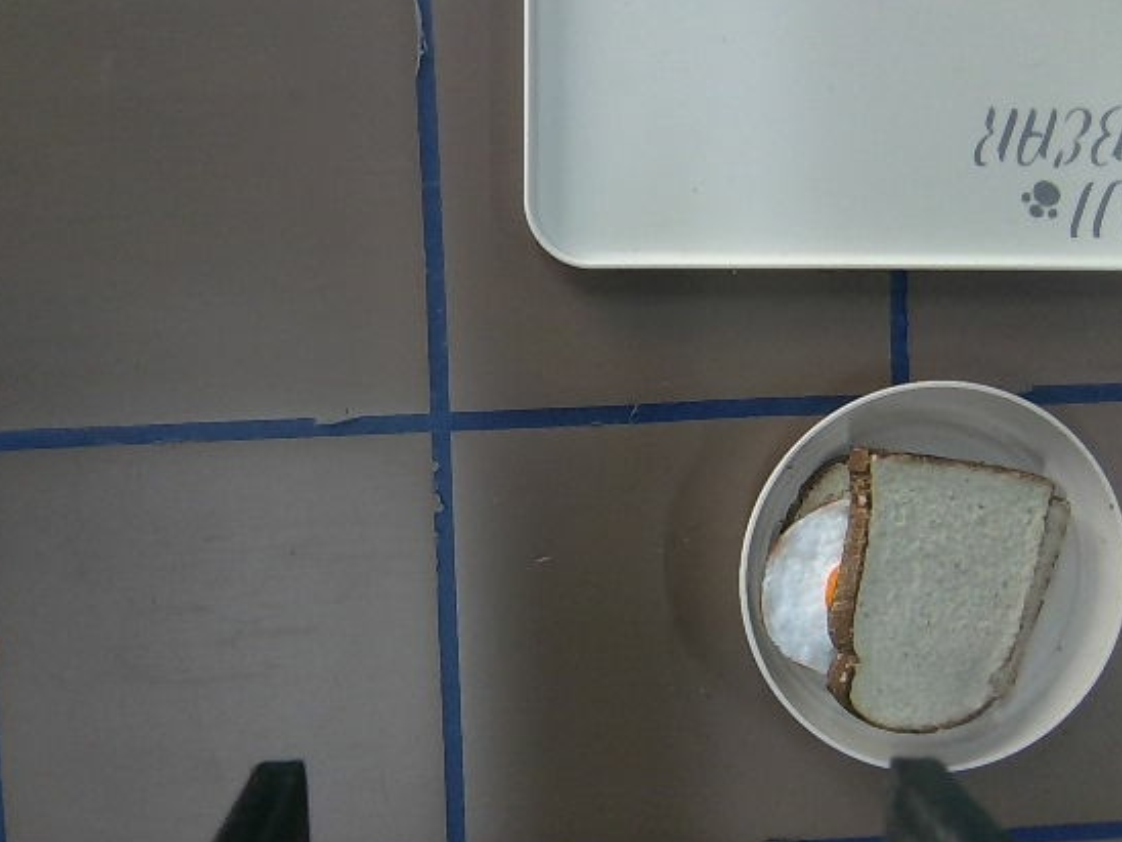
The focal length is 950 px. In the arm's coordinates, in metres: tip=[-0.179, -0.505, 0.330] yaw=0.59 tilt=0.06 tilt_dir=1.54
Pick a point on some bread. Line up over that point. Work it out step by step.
Bread: pixel (953, 541)
Where the gripper would land: (518, 515)
Offset right in the picture ≈ 0.214 m
Offset up in the picture ≈ -0.012 m
Picture right, in the arm's axes = (cos(yaw), sin(yaw)) = (cos(0.59), sin(0.59)) = (0.831, 0.556)
Picture up, in the arm's axes = (-sin(yaw), cos(yaw)) = (-0.556, 0.831)
Move = offset right × picture right + offset up × picture up = 0.214 × (0.831, 0.556) + (-0.012) × (-0.556, 0.831) = (0.185, 0.109) m
New position = tip + move = (-0.179, -0.505) + (0.185, 0.109) = (0.006, -0.396) m
Distance to move = √(0.185² + 0.109²) = 0.215 m
Lined up already (within 0.02 m)? 0.215 ≥ 0.02, so no
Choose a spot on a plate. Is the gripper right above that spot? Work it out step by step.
Plate: pixel (967, 421)
Where the gripper would land: (518, 515)
Offset right in the picture ≈ 0.230 m
Offset up in the picture ≈ 0.047 m
Picture right, in the arm's axes = (cos(yaw), sin(yaw)) = (cos(0.59), sin(0.59)) = (0.831, 0.556)
Picture up, in the arm's axes = (-sin(yaw), cos(yaw)) = (-0.556, 0.831)
Move = offset right × picture right + offset up × picture up = 0.230 × (0.831, 0.556) + 0.047 × (-0.556, 0.831) = (0.165, 0.167) m
New position = tip + move = (-0.179, -0.505) + (0.165, 0.167) = (-0.014, -0.338) m
Distance to move = √(0.165² + 0.167²) = 0.235 m
Lined up (within 0.02 m)? 0.235 ≥ 0.02, so no
